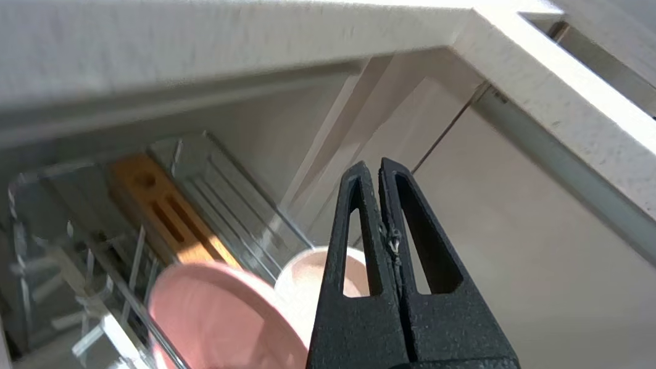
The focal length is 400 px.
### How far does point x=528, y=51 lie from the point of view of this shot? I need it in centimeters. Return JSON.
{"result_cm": 29.6}

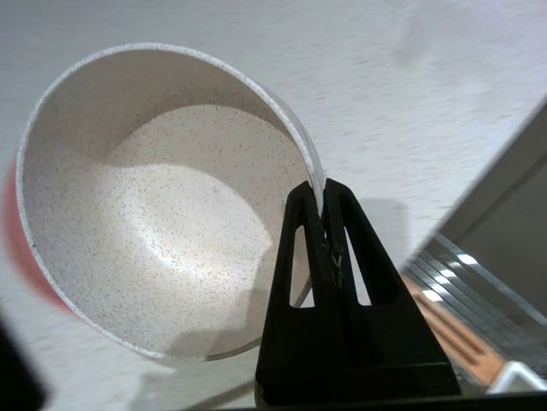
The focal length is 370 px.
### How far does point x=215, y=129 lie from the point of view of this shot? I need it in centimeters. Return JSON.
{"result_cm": 18.0}

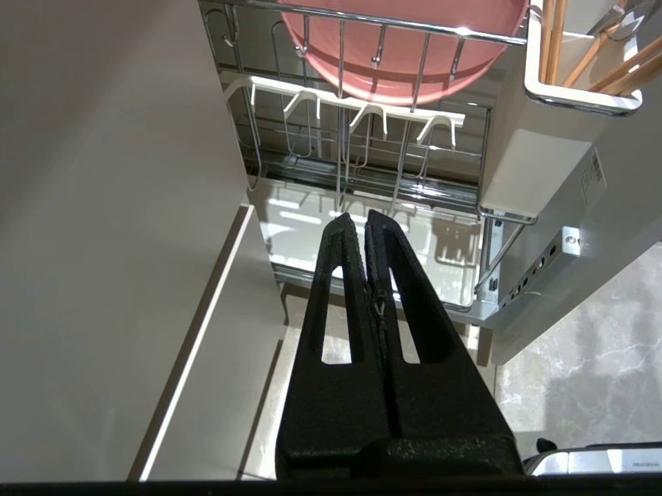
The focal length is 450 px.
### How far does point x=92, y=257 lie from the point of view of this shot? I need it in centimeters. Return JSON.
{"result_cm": 21.9}

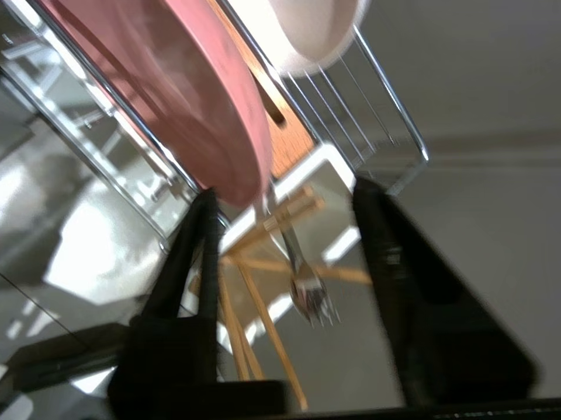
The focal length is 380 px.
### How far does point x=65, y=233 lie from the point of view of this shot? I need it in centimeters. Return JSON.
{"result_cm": 73.4}

